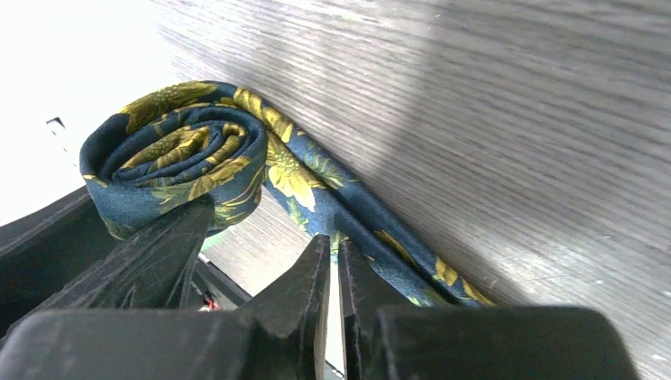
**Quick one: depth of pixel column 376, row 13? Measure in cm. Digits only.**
9.6

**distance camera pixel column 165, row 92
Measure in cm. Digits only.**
14.3

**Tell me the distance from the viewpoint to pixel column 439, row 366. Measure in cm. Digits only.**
3.1

